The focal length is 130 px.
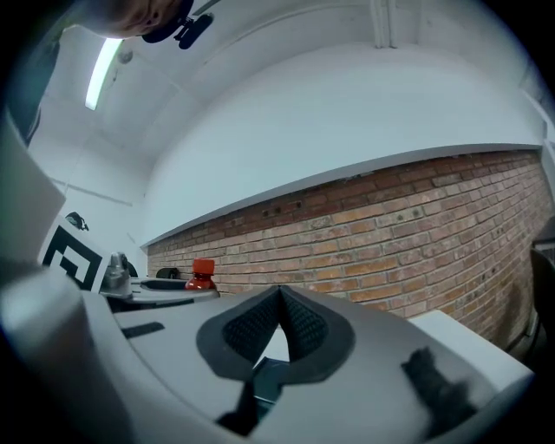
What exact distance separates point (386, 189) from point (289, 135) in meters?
0.549

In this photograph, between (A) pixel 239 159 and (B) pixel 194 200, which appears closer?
(A) pixel 239 159

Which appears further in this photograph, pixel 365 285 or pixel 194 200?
pixel 194 200

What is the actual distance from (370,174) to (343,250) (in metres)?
0.390

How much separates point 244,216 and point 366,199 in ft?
2.227

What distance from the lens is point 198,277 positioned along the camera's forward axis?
0.151 metres

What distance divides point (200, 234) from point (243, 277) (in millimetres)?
547

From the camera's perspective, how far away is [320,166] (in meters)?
0.512

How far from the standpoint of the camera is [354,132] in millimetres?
474

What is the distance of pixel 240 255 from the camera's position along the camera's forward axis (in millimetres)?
767

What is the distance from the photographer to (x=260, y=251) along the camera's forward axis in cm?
71.4

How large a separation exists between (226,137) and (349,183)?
0.909m

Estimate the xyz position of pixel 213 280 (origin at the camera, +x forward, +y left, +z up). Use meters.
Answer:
(0.827, 0.465, -0.413)

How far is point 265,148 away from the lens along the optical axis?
2.156ft

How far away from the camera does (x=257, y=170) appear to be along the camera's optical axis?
648 mm

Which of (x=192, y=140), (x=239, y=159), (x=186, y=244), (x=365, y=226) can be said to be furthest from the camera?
(x=192, y=140)

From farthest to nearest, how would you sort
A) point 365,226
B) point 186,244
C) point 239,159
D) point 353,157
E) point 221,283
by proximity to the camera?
point 186,244, point 221,283, point 239,159, point 365,226, point 353,157

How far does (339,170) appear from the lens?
19.62 inches

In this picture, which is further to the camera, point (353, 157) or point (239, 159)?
point (239, 159)

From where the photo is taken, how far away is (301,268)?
603 mm

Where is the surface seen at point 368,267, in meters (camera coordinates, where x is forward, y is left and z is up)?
(0.482, -0.382, -0.194)

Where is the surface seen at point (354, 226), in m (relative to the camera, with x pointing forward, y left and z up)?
(0.542, -0.334, -0.021)

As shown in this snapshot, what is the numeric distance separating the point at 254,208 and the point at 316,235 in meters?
0.403
